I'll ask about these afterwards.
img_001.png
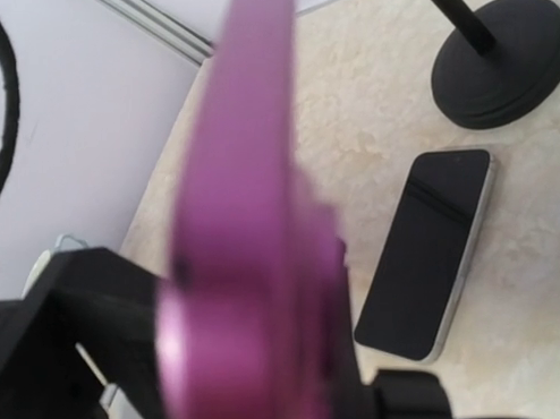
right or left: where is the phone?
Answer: Right.
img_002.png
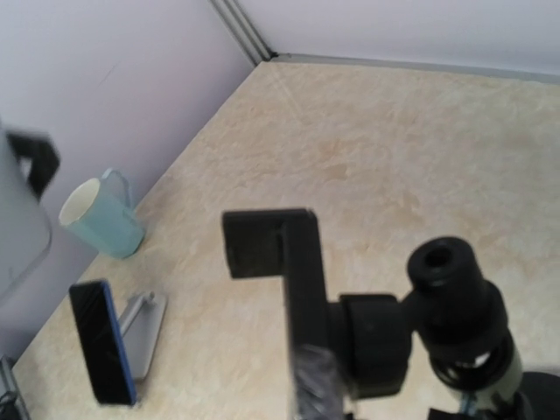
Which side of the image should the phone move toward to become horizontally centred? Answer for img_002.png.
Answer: Right.
